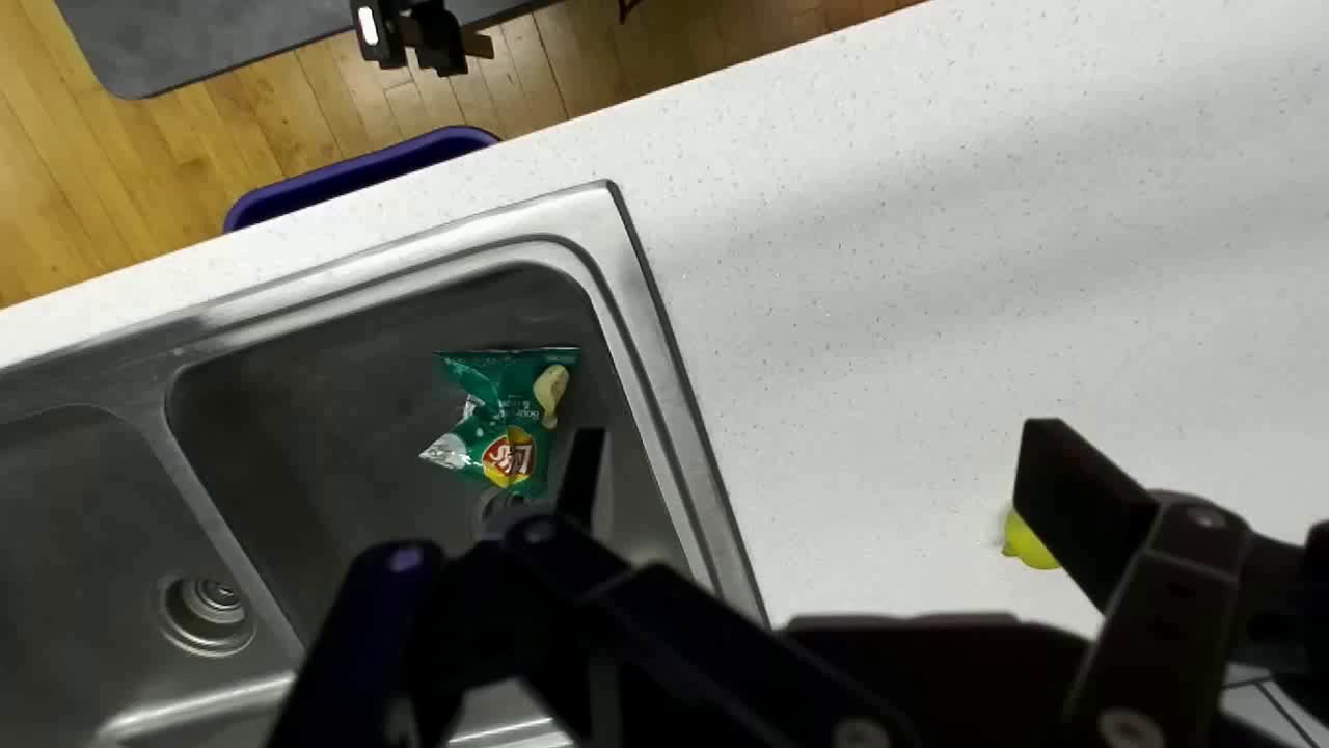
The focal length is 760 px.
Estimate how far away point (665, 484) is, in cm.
60.9
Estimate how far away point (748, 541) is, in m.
0.63
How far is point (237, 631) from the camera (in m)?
0.86
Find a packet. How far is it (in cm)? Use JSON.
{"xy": [509, 416], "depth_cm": 66.0}
